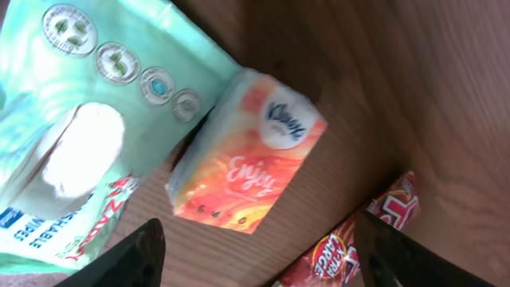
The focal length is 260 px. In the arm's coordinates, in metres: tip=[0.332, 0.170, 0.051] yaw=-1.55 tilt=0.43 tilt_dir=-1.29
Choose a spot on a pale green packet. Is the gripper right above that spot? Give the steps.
Pale green packet: at (88, 50)
Spot straight below the gripper: (230, 203)
Offset right in the picture ≈ -0.046 m
Offset up in the picture ≈ 0.065 m
Picture right, in the arm's axes = (cos(yaw), sin(yaw)) = (cos(-1.55), sin(-1.55)) = (0.021, -1.000)
Picture up, in the arm's axes = (-sin(yaw), cos(yaw)) = (1.000, 0.021)
Move = offset right * picture right + offset up * picture up = -0.046 * (0.021, -1.000) + 0.065 * (1.000, 0.021) = (0.064, 0.047) m
Goal = tip + move = (0.332, 0.170) + (0.064, 0.047) = (0.396, 0.217) m
Distance to move = sqrt(0.064^2 + 0.047^2) = 0.079 m
Lined up (within 0.02 m)? 0.079 >= 0.02, so no
